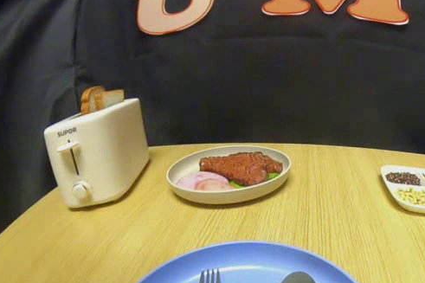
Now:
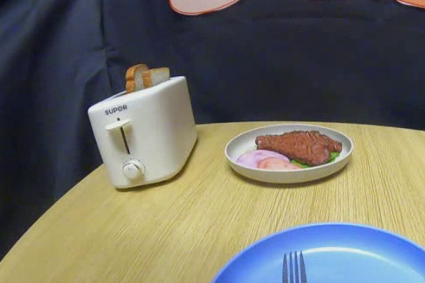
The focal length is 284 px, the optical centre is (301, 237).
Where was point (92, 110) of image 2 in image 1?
[47, 131]
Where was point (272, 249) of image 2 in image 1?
[187, 267]
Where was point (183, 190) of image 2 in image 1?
[126, 211]
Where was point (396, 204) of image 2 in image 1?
[326, 222]
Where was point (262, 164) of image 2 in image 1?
[200, 185]
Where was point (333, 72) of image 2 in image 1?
[285, 92]
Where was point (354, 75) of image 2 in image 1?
[305, 95]
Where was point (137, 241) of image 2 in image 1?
[79, 257]
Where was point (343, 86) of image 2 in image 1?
[294, 106]
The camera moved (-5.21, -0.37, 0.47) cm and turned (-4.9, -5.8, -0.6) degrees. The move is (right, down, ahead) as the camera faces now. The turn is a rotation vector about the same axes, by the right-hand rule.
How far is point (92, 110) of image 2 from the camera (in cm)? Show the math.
In image 1: (47, 131)
Lens distortion: too large to triangulate
Estimated depth ~ 27.3 cm
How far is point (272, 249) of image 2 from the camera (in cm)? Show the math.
In image 1: (187, 267)
Lens distortion: too large to triangulate
Estimated depth ~ 24.6 cm
